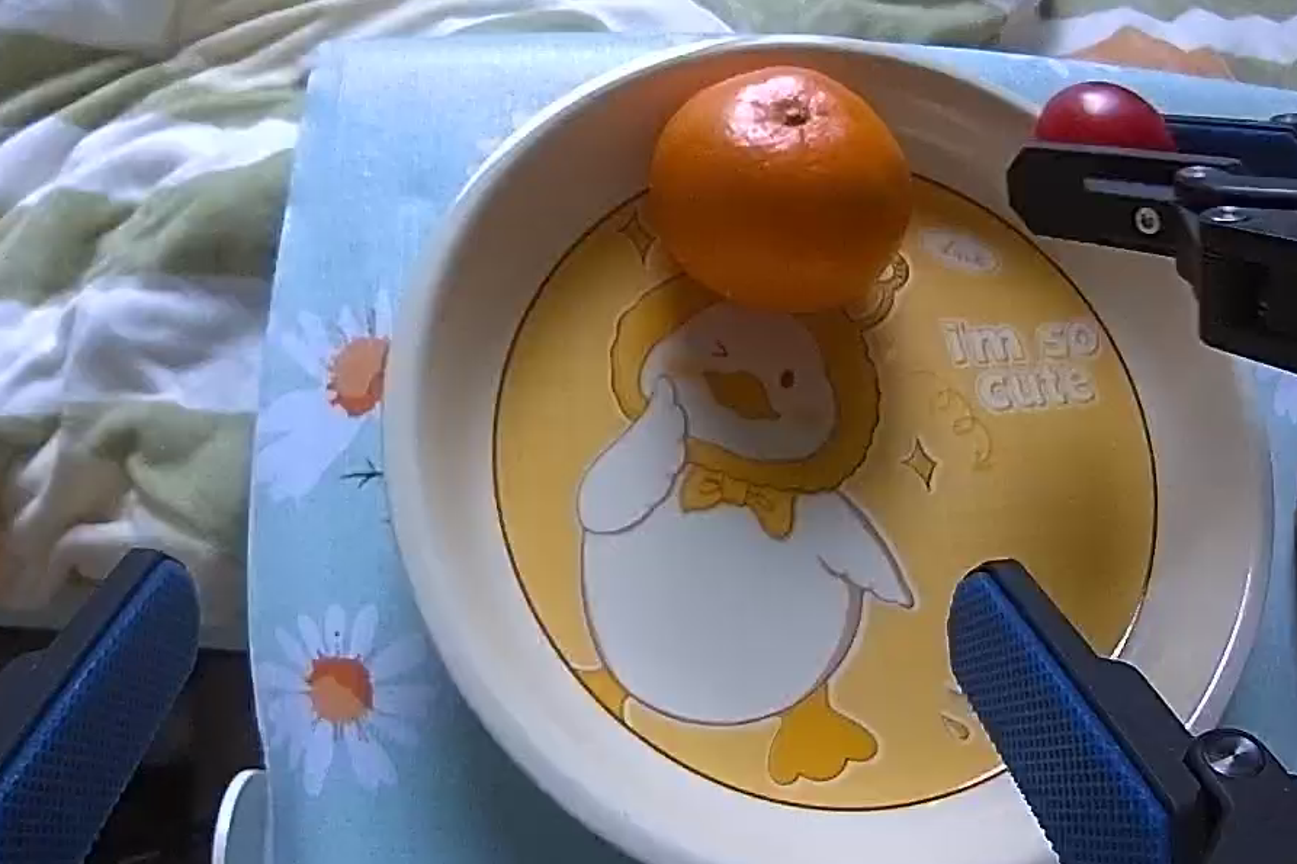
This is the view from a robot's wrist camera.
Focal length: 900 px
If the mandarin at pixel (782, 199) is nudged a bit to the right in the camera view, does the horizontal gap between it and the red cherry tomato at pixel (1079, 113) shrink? Yes.
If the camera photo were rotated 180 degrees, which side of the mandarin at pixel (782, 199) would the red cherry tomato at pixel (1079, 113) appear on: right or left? Left.
